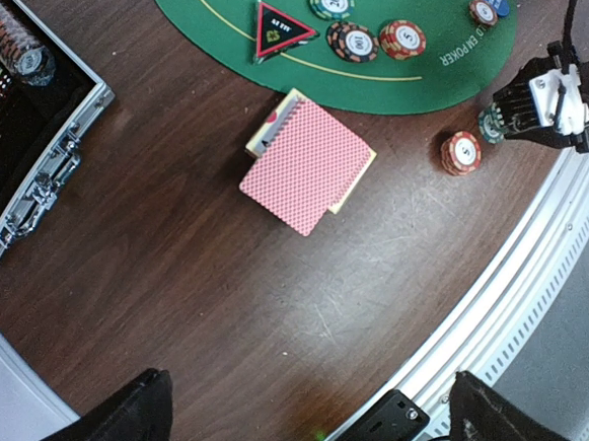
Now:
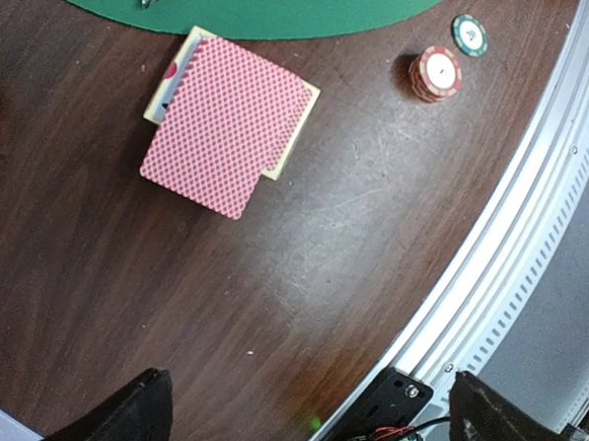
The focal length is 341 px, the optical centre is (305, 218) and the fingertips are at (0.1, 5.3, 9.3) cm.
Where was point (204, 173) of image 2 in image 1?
[287, 198]
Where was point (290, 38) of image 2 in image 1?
[358, 110]
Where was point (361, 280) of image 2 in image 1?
[384, 307]
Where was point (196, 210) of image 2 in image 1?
[268, 227]
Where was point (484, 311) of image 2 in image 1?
[479, 355]
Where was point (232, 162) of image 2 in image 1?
[309, 194]
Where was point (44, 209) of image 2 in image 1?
[138, 200]
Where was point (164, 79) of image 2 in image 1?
[265, 122]
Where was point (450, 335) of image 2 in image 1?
[449, 371]
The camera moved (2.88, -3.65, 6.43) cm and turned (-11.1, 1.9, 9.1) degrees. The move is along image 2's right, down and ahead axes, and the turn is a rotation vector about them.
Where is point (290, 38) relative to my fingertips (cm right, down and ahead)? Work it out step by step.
Same point in image 1: (358, 110)
Lens distortion: too large to triangulate
Depth ≈ 21.2 cm
Right of the camera ≈ -1.0 cm
Down from the camera ≈ -12.4 cm
Offset = (right, down, depth) − fingertips = (-1.0, -12.4, 21.2) − (0.1, 5.3, 9.3) = (-1.1, -17.7, 11.9) cm
If I closed now, would that point be between the fingertips? no
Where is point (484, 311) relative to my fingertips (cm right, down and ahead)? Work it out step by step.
Same point in image 1: (479, 355)
Lens distortion: too large to triangulate
Depth ≈ 29.4 cm
Right of the camera ≈ 17.5 cm
Down from the camera ≈ 9.2 cm
Offset = (right, down, depth) − fingertips = (17.5, 9.2, 29.4) − (0.1, 5.3, 9.3) = (17.4, 3.9, 20.1) cm
If I closed now, would that point be between the fingertips? no
